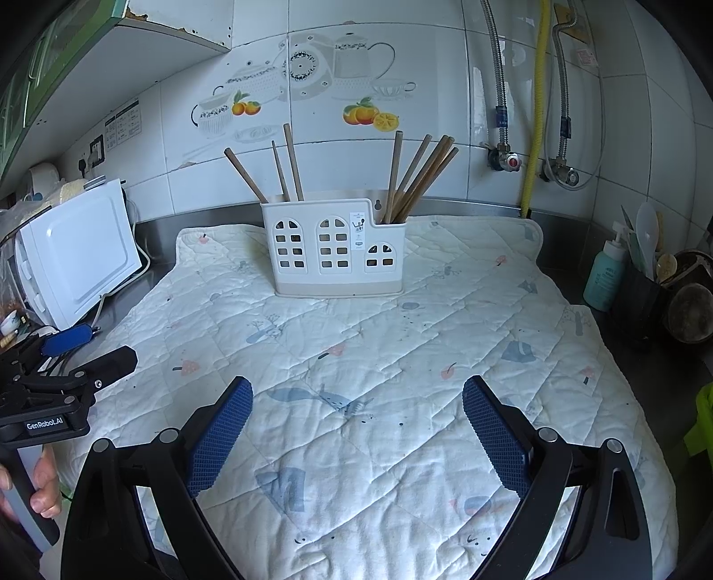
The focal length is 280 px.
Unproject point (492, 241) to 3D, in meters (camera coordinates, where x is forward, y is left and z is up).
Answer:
(0.469, -0.261, 0.119)

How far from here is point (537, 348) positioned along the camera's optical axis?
277mm

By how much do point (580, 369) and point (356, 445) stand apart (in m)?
0.27

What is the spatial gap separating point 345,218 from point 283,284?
0.450 ft

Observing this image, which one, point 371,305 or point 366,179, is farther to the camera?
point 366,179

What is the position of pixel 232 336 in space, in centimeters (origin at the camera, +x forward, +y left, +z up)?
(32.4, 15.7, -4.1)

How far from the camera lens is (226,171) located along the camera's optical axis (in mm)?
480

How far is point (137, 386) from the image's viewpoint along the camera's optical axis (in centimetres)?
24.1

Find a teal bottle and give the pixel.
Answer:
[606,277]

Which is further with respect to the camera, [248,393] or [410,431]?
[410,431]

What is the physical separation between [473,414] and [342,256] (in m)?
0.30

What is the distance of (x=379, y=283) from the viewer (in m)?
0.39

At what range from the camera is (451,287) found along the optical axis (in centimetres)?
41.0

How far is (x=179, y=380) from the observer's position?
25.7cm

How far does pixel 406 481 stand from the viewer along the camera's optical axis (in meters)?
0.17

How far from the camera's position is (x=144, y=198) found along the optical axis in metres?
0.52

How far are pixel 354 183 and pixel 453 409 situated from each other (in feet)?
1.38

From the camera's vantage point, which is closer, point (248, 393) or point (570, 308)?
point (248, 393)
